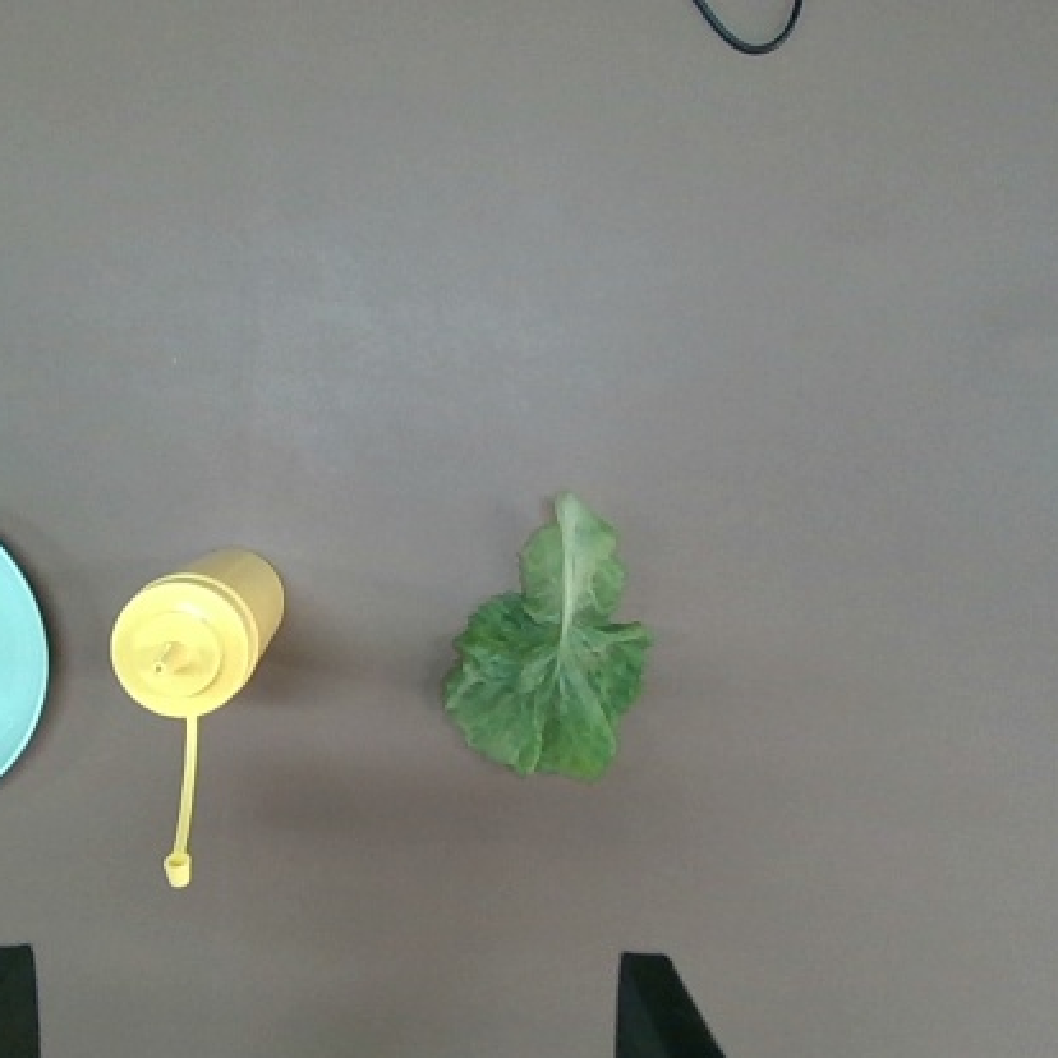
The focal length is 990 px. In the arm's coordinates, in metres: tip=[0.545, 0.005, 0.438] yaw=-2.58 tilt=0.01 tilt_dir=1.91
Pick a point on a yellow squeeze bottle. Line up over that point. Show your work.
Yellow squeeze bottle: pixel (195, 632)
Going straight down, the gripper lands at: (378, 628)
Gap right in the picture ≈ -0.075 m
Gap up in the picture ≈ 0.021 m
Picture right, in the arm's axes = (cos(yaw), sin(yaw)) = (cos(-2.58), sin(-2.58)) = (-0.846, -0.533)
Picture up, in the arm's axes = (-sin(yaw), cos(yaw)) = (0.533, -0.846)
Move = gap right × picture right + gap up × picture up = -0.075 × (-0.846, -0.533) + 0.021 × (0.533, -0.846) = (0.075, 0.022) m
New position = tip + move = (0.545, 0.005) + (0.075, 0.022) = (0.620, 0.027) m
Distance to move = √(0.075² + 0.022²) = 0.078 m
Lined up before moving (within 0.02 m)? 0.078 ≥ 0.02, so no
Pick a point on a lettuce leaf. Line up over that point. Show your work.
Lettuce leaf: pixel (545, 675)
Going straight down, the gripper lands at: (378, 628)
Gap right in the picture ≈ 0.099 m
Gap up in the picture ≈ -0.027 m
Picture right, in the arm's axes = (cos(yaw), sin(yaw)) = (cos(-2.58), sin(-2.58)) = (-0.846, -0.533)
Picture up, in the arm's axes = (-sin(yaw), cos(yaw)) = (0.533, -0.846)
Move = gap right × picture right + gap up × picture up = 0.099 × (-0.846, -0.533) + (-0.027) × (0.533, -0.846) = (-0.098, -0.030) m
New position = tip + move = (0.545, 0.005) + (-0.098, -0.030) = (0.447, -0.025) m
Distance to move = √((-0.098)² + (-0.030)²) = 0.102 m
Lined up before moving (within 0.02 m)? 0.102 ≥ 0.02, so no
